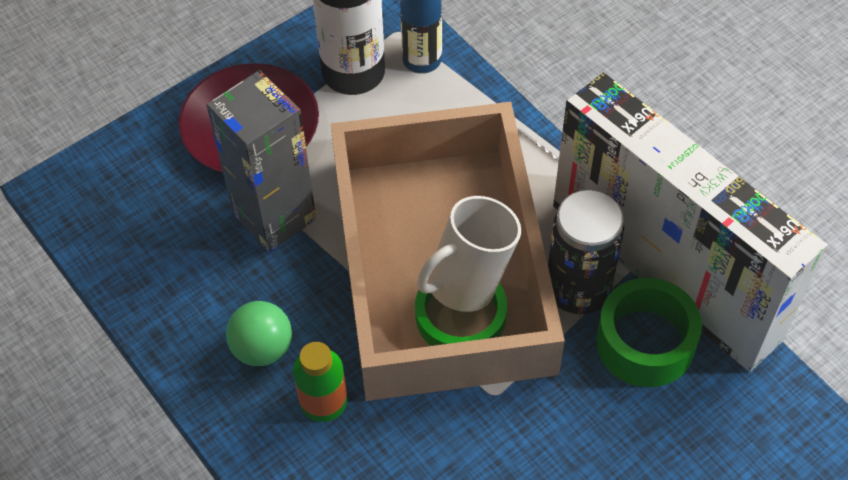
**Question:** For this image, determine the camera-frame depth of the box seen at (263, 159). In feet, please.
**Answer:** approx. 4.3 ft

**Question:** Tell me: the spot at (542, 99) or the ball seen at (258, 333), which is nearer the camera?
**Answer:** the ball seen at (258, 333)

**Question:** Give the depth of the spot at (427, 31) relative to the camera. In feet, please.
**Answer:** approx. 5.0 ft

